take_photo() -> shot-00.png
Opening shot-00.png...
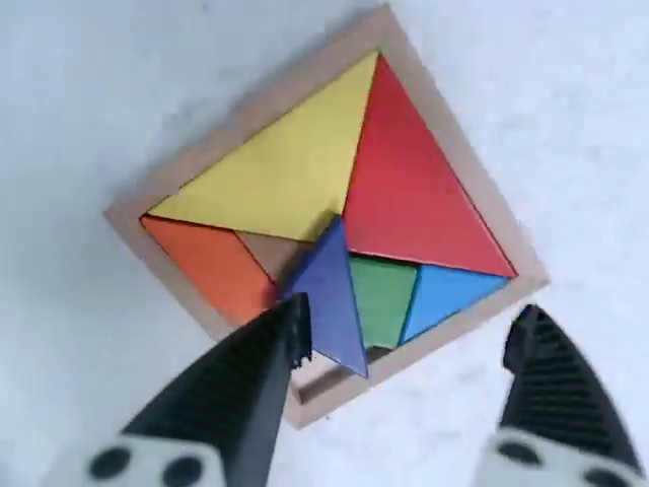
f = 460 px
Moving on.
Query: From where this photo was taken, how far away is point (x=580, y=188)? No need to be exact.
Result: 17 cm
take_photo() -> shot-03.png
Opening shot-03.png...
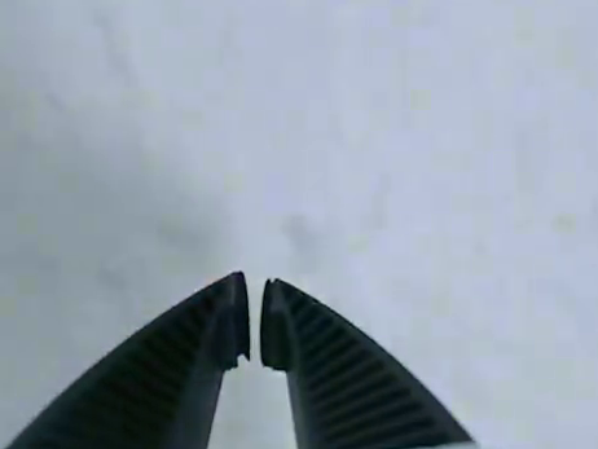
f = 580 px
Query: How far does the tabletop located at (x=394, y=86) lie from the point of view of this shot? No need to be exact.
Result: 14 cm
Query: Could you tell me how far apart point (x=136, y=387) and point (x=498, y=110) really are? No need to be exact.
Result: 10 cm
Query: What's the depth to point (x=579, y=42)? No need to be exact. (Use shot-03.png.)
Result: 13 cm
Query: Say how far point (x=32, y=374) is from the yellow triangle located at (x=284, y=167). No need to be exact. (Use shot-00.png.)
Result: 14 cm
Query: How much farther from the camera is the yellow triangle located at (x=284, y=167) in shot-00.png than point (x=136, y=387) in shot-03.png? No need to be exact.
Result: 6 cm
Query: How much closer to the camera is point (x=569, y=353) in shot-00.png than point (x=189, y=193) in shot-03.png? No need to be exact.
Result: 4 cm
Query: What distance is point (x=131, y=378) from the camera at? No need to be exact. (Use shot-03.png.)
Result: 10 cm
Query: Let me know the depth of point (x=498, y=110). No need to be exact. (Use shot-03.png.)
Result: 14 cm
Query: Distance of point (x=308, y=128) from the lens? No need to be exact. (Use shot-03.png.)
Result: 14 cm
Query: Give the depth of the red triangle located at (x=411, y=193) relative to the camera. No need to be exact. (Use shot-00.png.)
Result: 16 cm
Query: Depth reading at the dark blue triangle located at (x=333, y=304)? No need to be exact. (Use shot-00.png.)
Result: 16 cm
